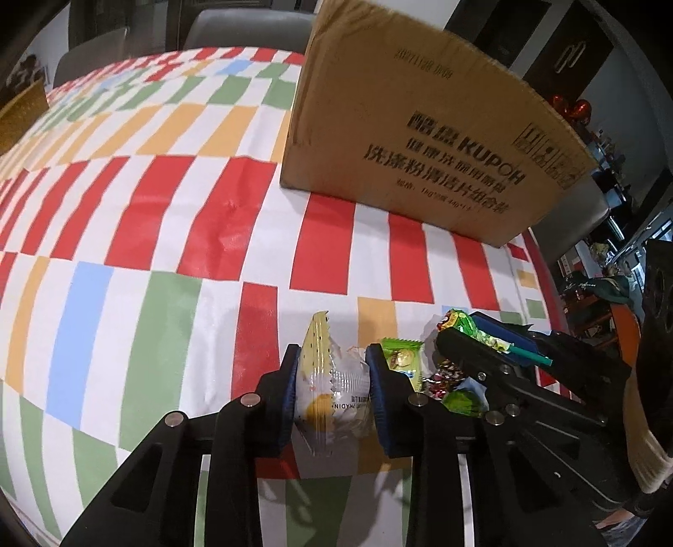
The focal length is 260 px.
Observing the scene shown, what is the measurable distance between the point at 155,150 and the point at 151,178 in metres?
0.044

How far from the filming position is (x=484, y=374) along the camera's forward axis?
10.7 cm

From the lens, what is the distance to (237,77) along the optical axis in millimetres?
274

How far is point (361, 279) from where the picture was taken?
17.2cm

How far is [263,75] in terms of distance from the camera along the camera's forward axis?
28.9 cm

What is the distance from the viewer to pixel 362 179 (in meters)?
0.176

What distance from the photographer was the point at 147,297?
12.6cm

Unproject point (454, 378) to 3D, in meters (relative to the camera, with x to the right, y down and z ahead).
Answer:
(0.074, 0.056, 0.138)

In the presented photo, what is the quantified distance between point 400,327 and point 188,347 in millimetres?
130

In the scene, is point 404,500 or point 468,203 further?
point 468,203

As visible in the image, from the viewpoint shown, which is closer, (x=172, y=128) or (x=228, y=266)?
(x=228, y=266)

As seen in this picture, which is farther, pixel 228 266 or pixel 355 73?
pixel 228 266

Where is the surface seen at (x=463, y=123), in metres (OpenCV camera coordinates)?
(0.079, -0.098, 0.119)

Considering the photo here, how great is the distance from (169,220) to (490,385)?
0.218 metres

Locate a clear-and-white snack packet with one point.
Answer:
[326, 385]

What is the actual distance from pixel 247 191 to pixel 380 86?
12.1 cm

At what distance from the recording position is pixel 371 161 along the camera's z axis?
158 mm

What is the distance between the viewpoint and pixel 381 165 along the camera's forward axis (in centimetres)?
16.1
